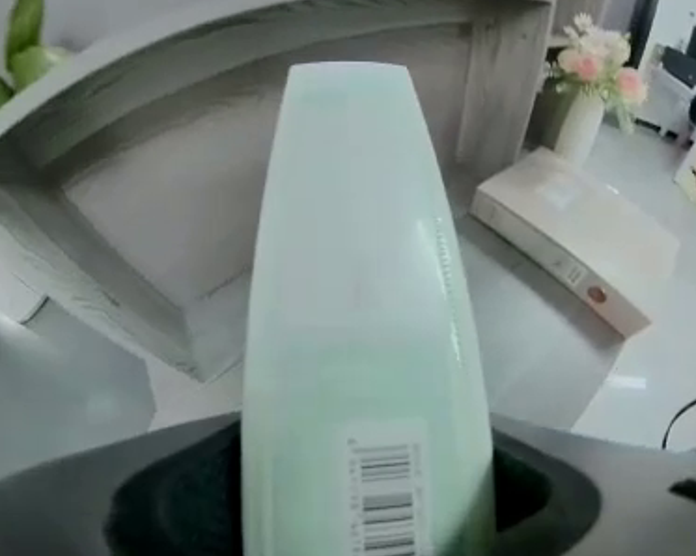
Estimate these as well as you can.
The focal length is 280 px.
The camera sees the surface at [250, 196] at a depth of 35.4 cm.
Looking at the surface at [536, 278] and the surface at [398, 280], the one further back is the surface at [536, 278].
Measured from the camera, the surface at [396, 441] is 6.4 cm away.
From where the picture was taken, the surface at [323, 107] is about 11.4 cm away.
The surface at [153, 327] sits 28.5 cm from the camera.
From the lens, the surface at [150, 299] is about 31.3 cm away.
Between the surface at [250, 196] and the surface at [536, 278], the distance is 42.7 cm.
